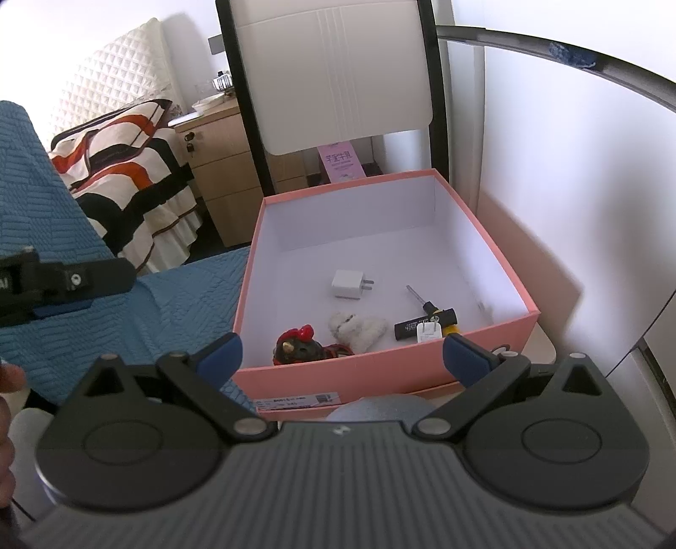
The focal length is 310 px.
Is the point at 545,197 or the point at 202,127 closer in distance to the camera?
the point at 545,197

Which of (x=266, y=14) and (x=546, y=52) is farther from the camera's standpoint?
(x=266, y=14)

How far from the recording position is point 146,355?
0.446 m

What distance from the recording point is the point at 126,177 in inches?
28.95

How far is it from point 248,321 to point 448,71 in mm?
496

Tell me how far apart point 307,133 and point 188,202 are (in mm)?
735

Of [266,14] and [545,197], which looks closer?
[545,197]

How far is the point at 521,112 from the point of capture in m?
0.306

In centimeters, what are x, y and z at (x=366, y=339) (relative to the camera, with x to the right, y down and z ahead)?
(2.9, 9.3, 38.2)

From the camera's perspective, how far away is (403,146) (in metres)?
0.965

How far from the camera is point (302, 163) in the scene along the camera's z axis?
3.551 ft

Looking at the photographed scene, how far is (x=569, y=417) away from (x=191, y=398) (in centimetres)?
8.7

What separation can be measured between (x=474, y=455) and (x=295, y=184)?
115.4cm

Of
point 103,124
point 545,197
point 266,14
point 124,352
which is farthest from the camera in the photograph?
point 103,124

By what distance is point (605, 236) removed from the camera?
23.4 centimetres

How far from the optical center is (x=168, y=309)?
518mm

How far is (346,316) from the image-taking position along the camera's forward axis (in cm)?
38.1

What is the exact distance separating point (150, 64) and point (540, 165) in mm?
1429

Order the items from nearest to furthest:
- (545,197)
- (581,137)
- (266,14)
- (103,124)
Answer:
(581,137) → (545,197) → (266,14) → (103,124)

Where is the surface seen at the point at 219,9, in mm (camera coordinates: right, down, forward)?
(-189, -394, 331)

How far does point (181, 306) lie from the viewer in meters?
0.519

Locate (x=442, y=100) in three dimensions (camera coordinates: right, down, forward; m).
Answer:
(0.170, -0.281, 0.463)

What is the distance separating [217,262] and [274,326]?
0.237 meters
